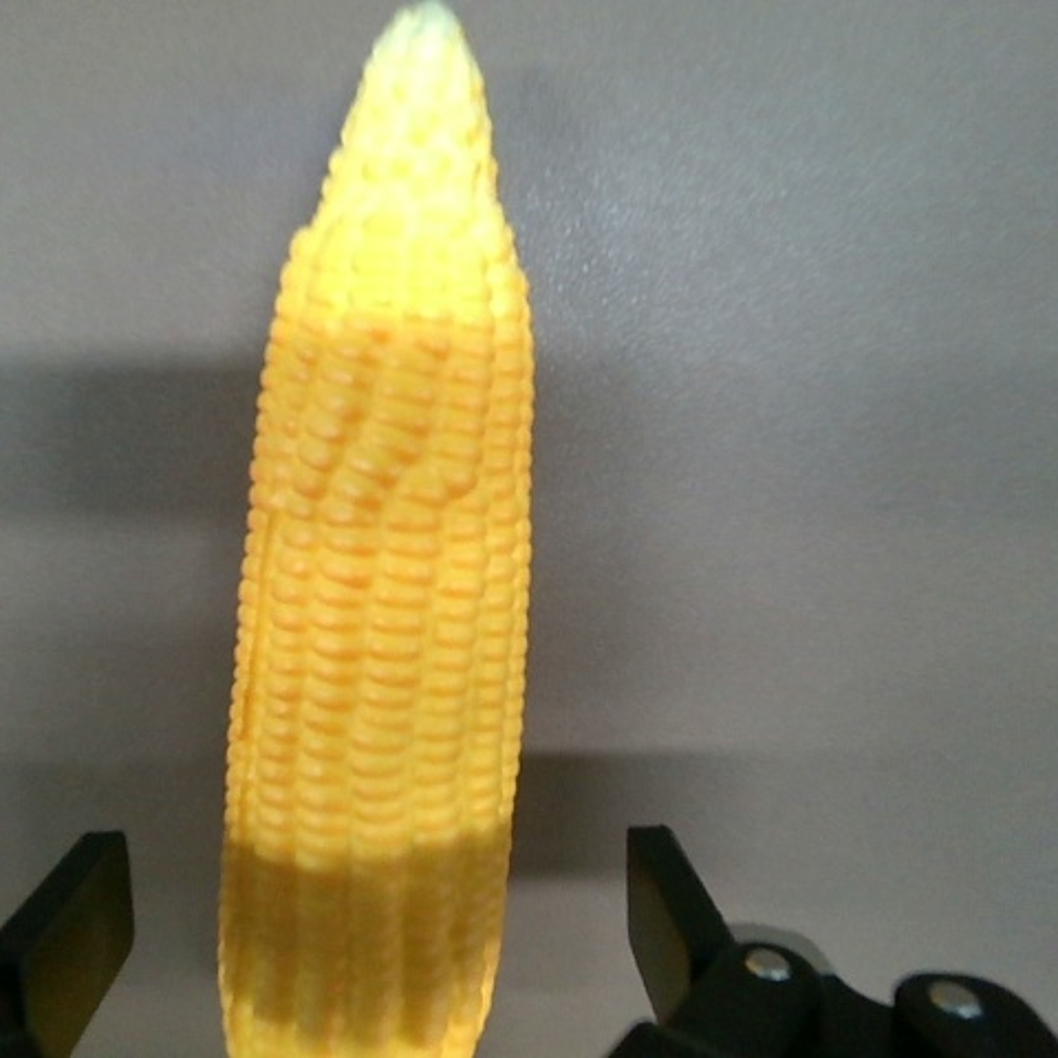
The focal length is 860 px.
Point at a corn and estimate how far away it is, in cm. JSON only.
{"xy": [384, 574], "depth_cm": 12.4}
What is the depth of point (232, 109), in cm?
14.1
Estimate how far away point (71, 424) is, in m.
0.152
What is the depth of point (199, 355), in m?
0.149
